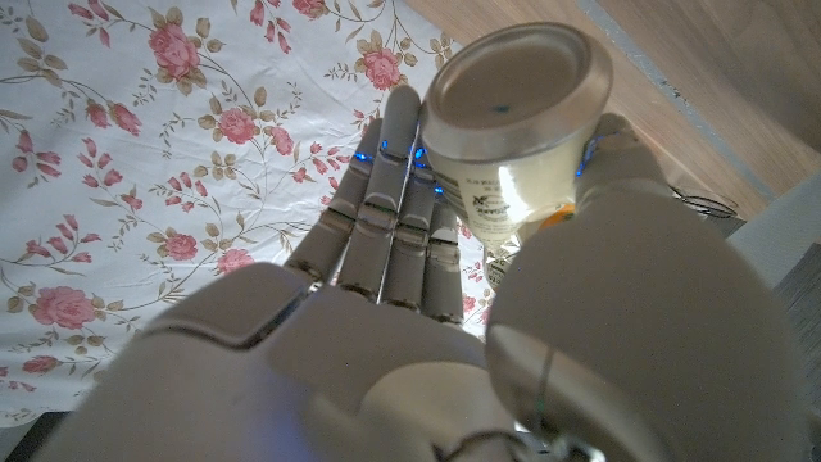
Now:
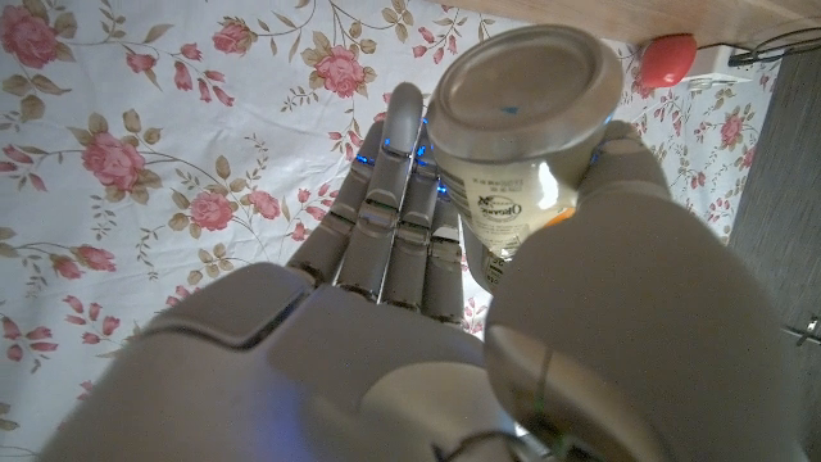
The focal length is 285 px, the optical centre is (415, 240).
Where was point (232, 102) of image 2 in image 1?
[289, 50]
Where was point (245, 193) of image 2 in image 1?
[270, 124]
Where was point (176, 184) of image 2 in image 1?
[217, 91]
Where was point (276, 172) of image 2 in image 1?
[301, 120]
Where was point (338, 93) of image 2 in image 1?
[373, 83]
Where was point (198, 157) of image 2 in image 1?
[243, 79]
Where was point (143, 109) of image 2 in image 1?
[215, 22]
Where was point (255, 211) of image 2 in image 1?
[272, 142]
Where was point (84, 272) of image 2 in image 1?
[110, 125]
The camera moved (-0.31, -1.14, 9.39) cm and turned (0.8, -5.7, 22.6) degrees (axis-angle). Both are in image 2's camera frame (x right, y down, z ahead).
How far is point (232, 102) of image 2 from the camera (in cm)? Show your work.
Match in image 1: (289, 50)
Lens distortion: small, but non-square pixels can throw off triangulation
Depth by eye ≈ 35.6 cm
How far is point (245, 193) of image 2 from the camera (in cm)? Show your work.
Match in image 1: (270, 124)
Lens distortion: small, but non-square pixels can throw off triangulation
Depth by eye ≈ 38.8 cm
